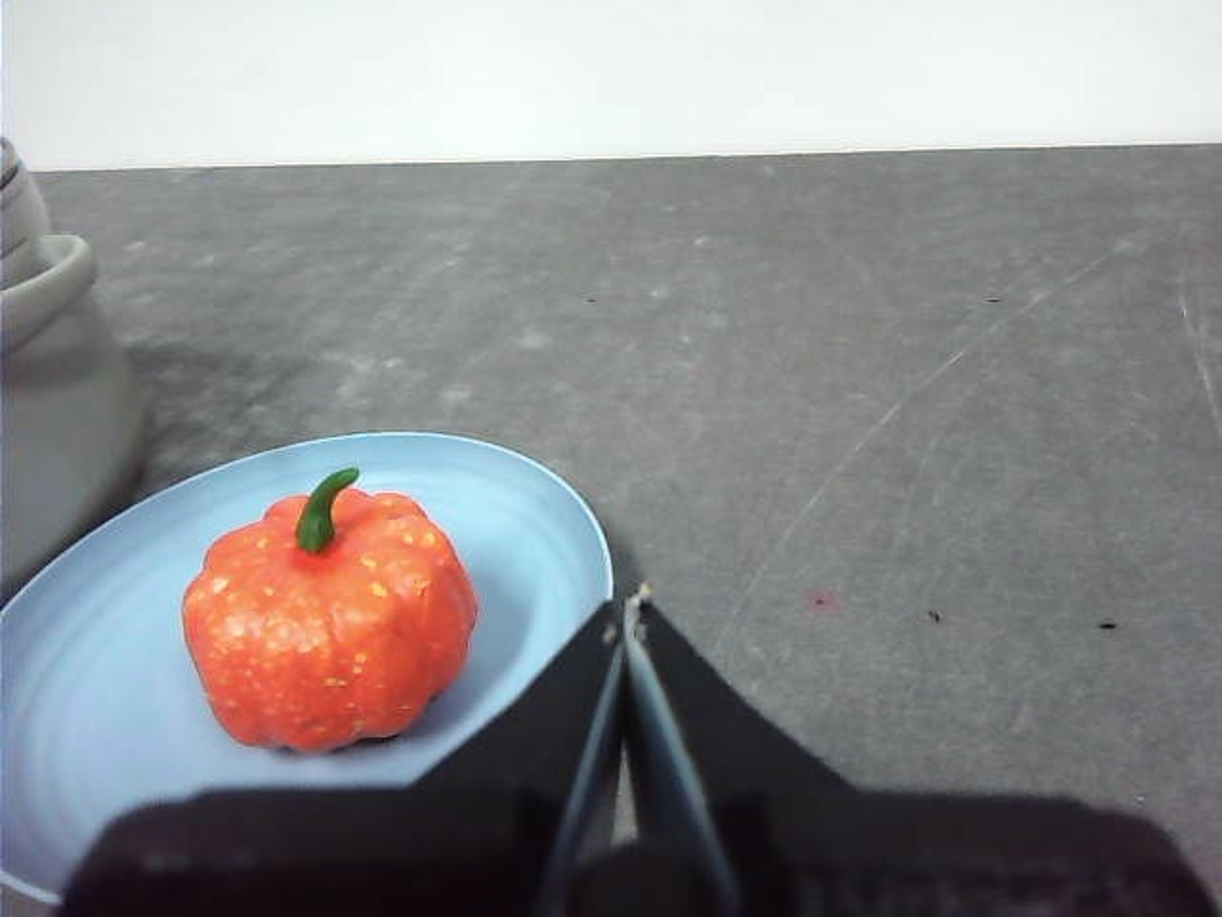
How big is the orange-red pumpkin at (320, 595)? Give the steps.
Physical span ≈ 7.9 cm
Edges: (282, 499), (377, 737)
Apparent span = √((377 - 282)² + (737 - 499)²) = 256 px
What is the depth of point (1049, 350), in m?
0.415
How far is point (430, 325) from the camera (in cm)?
48.9
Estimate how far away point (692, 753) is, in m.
0.084
